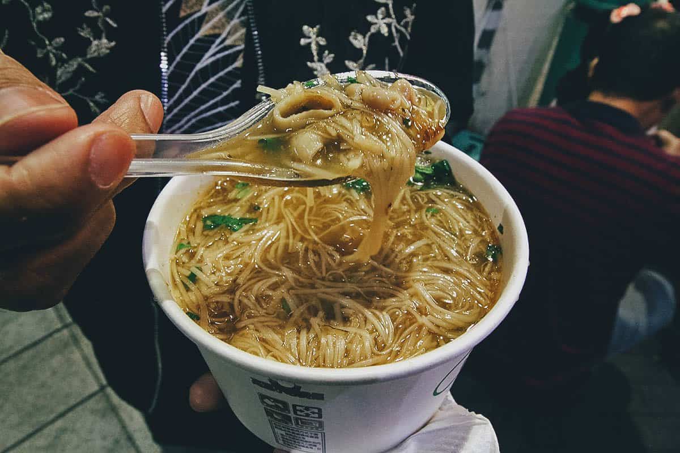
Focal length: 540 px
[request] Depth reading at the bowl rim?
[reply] About 150 millimetres from the camera.
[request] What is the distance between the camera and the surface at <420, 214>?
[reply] Close to 224 millimetres.
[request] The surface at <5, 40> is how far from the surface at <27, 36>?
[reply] 9 millimetres
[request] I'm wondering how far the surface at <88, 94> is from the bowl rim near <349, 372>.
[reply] Just about 158 millimetres.
